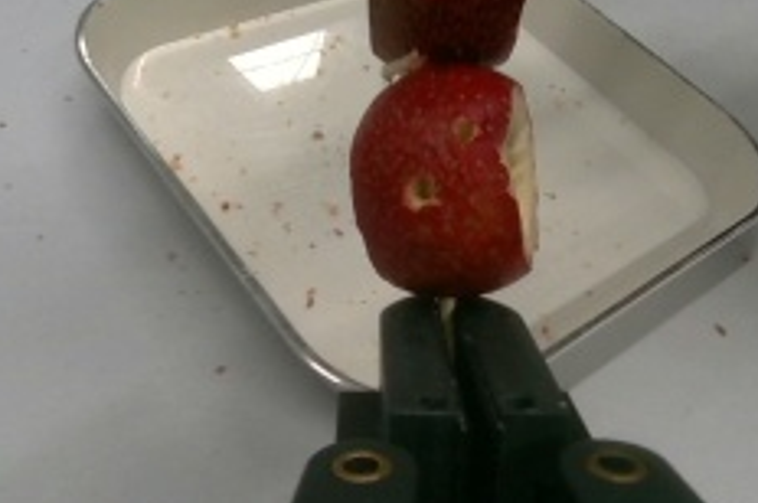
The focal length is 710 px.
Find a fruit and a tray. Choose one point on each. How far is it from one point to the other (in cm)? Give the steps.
Fruit: pixel (442, 184), depth ≈ 8.7 cm
Tray: pixel (227, 60), depth ≈ 20.6 cm
Difference across the image ≈ 7.7 cm
Depth difference = 20.6 - 8.7 = 11.9 cm
Distance = sqrt(difference across the image^2 + depth difference^2) = sqrt(7.7^2 + 11.9^2) = 14.2 cm
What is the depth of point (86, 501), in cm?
13.3
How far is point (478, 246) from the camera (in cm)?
9.0
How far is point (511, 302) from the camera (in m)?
0.173
